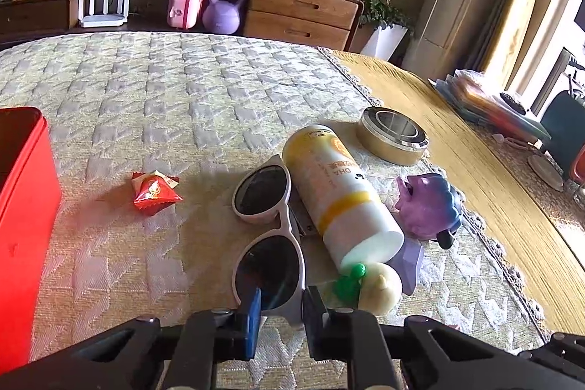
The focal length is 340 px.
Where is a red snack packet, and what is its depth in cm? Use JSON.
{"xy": [154, 194], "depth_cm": 19.0}
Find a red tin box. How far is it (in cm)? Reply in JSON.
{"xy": [20, 169], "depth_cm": 13.0}
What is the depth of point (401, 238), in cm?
18.9
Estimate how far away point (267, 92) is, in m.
0.363
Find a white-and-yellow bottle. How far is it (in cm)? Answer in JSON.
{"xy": [357, 226], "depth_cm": 18.8}
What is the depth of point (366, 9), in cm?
138.9
